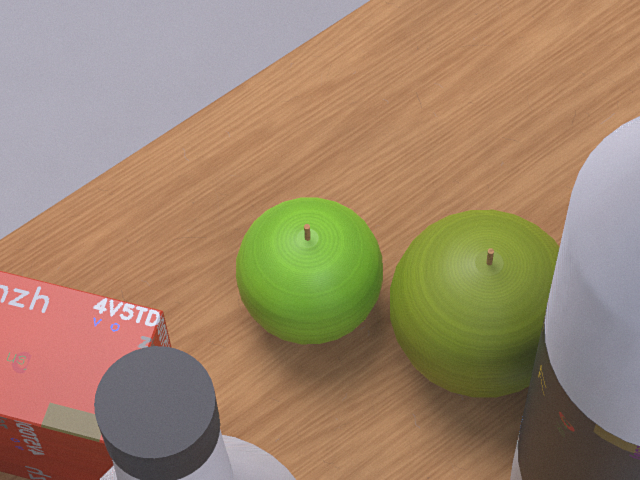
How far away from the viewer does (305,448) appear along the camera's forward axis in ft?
2.41

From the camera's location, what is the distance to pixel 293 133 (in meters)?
0.81

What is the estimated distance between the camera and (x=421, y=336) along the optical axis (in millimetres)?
698

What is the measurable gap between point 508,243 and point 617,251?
200 mm

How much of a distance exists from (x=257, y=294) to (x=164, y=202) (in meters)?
0.10

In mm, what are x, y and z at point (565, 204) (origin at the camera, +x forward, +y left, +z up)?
(788, -114, 16)

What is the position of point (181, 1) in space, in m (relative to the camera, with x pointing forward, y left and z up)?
(1.619, 0.132, 0.228)

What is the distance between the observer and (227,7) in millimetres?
1615

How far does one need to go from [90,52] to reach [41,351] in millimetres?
947

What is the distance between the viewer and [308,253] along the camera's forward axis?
71.2cm

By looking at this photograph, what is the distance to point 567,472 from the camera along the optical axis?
620 mm

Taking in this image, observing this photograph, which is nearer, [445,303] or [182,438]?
[182,438]

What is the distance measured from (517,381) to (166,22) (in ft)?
3.18

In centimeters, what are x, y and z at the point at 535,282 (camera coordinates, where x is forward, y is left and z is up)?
(69.1, -8.8, -1.7)

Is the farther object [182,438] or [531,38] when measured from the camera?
[531,38]

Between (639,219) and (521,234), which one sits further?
(521,234)

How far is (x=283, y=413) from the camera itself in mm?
742

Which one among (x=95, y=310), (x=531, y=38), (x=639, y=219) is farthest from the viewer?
(x=531, y=38)

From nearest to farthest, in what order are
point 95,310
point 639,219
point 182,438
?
point 182,438 < point 639,219 < point 95,310

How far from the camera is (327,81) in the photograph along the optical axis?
0.82m

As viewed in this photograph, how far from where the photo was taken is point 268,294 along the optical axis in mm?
716

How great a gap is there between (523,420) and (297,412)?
11.8 centimetres

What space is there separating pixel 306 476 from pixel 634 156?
0.28 metres
